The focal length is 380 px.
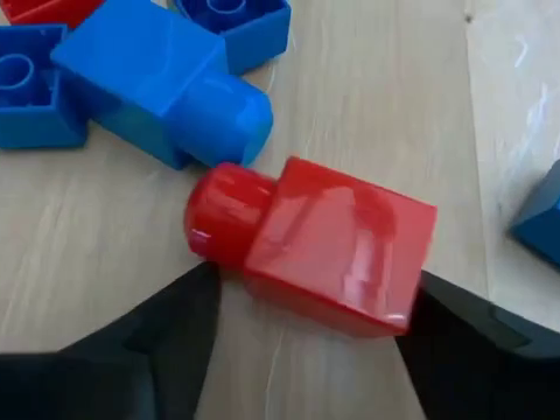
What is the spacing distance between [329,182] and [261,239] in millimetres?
21

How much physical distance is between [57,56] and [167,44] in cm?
2.9

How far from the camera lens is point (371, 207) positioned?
3.38 inches

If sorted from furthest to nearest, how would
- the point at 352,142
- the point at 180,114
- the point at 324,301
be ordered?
the point at 352,142
the point at 180,114
the point at 324,301

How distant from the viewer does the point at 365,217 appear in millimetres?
85

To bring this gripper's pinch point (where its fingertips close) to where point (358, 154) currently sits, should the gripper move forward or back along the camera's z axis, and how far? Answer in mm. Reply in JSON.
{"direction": "forward", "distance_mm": 19}

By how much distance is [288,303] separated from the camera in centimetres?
9.6

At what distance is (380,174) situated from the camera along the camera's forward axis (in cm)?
12.7

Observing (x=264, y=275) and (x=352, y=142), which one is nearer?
(x=264, y=275)

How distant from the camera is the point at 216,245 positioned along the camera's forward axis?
9.3 cm

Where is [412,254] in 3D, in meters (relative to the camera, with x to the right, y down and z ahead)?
(0.029, 0.010, 0.083)

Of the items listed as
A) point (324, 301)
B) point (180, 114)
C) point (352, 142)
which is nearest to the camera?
point (324, 301)

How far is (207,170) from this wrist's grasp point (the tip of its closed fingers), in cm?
4.5

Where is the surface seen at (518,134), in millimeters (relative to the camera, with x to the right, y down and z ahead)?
(84, -26, 136)

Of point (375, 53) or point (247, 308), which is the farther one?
point (375, 53)

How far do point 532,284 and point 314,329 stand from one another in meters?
0.07

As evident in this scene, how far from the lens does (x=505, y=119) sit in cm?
13.8

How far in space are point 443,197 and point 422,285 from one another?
46 millimetres

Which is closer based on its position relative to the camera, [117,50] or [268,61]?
[117,50]

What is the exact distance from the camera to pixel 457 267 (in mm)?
117

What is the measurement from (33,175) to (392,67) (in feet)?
0.43

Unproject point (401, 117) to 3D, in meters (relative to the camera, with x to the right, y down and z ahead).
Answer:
(0.043, -0.033, 0.136)

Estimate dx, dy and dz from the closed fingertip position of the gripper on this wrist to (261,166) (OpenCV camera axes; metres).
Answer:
(-0.012, -0.033, 0.015)

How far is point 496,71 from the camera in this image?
0.478 feet

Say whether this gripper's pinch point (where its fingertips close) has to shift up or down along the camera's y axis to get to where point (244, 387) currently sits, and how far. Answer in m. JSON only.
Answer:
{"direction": "down", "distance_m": 0.029}

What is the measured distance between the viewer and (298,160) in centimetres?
9.0
